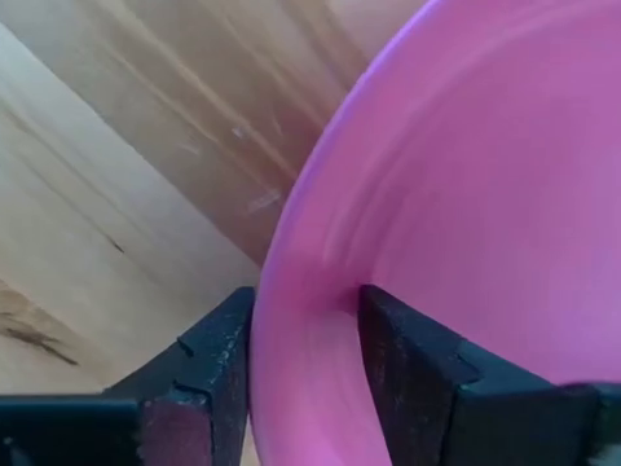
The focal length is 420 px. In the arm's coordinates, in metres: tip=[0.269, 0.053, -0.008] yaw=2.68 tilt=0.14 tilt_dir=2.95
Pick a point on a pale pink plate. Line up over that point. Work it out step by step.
Pale pink plate: pixel (483, 199)
Where the gripper would land: (309, 305)
Gap right in the image ~ 0.046 m
Gap up in the image ~ 0.026 m
Image right, in the arm's axes = (cos(yaw), sin(yaw)) = (cos(2.68), sin(2.68)) = (-0.895, 0.445)
Image up, in the arm's axes = (-sin(yaw), cos(yaw)) = (-0.445, -0.895)
Move = gap right * image right + gap up * image up = 0.046 * (-0.895, 0.445) + 0.026 * (-0.445, -0.895) = (-0.053, -0.003) m
Goal = tip + move = (0.269, 0.053) + (-0.053, -0.003) = (0.216, 0.050) m
Length of the move = sqrt((-0.053)**2 + (-0.003)**2) = 0.053 m
Already lined up (within 0.02 m)? 0.053 >= 0.02, so no
